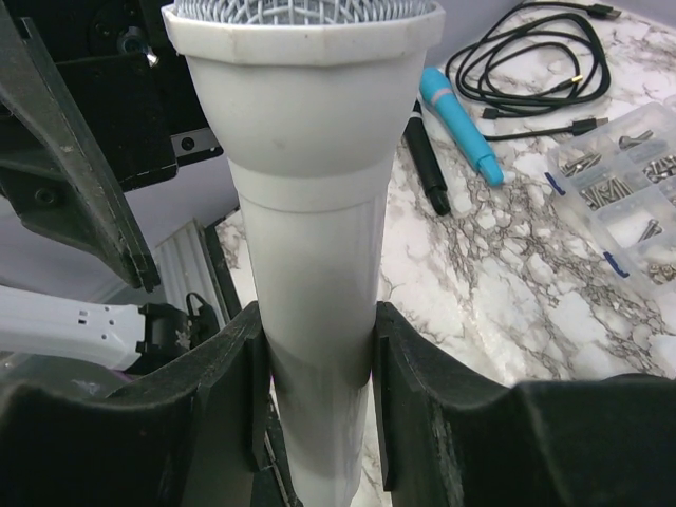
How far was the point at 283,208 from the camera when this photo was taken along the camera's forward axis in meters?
0.083

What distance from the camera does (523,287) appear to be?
1.557 feet

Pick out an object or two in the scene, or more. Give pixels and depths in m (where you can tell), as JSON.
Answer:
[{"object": "blue pen", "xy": [456, 121], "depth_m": 0.581}, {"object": "clear screw box", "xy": [623, 184]}]

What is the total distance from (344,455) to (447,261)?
408 mm

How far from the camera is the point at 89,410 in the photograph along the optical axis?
4.0 centimetres

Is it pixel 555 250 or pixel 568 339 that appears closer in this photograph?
pixel 568 339

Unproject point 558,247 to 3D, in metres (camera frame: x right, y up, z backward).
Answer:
(0.253, 0.009, -0.479)

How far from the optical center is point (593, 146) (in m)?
0.486

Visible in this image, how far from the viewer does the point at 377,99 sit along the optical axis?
0.070m

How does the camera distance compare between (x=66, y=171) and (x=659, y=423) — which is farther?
(x=66, y=171)

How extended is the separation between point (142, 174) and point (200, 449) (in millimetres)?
136

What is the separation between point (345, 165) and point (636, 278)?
44.4cm

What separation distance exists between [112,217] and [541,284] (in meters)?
0.464

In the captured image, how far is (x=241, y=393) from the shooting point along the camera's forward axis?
91mm

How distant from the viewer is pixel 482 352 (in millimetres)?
462

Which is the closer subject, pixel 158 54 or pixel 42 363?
pixel 158 54

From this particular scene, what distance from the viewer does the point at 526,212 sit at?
51.4 centimetres

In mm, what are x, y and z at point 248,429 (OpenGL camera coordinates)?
(-22, -41, -97)
